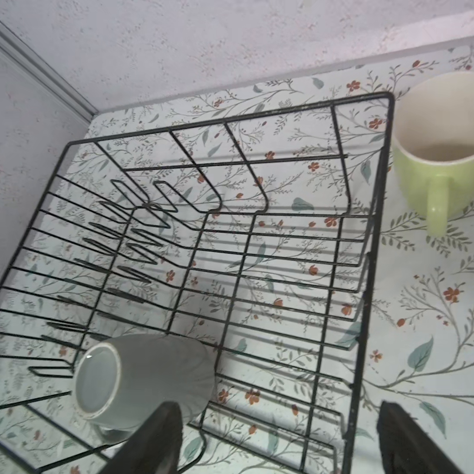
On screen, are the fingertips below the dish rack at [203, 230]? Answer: Yes.
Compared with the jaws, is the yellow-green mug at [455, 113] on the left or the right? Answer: Right, judging by the image.
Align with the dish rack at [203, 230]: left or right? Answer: My answer: left.
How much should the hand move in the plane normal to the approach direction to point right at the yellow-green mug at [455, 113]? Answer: It's 0.149 meters to the right and 0.078 meters up.
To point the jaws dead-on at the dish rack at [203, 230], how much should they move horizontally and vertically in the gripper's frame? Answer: The alignment correction needed for the dish rack at [203, 230] in the gripper frame is 0.104 meters to the left and 0.057 meters down.
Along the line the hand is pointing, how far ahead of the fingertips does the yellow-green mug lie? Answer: Roughly 0.215 meters.
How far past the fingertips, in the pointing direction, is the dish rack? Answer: Roughly 0.295 meters.
